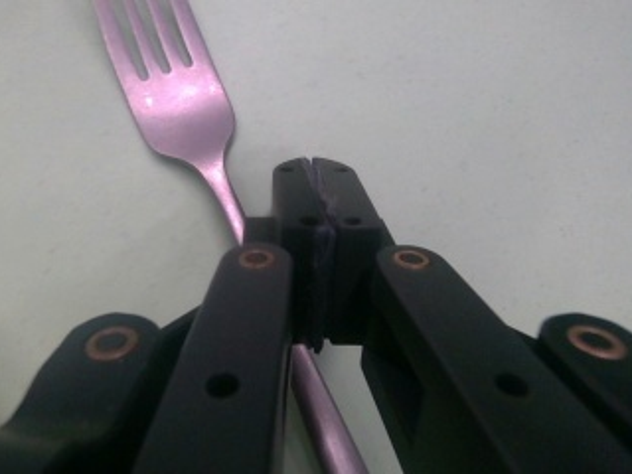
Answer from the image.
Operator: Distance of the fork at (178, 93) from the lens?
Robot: 4.3 inches.
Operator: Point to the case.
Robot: Case not visible.
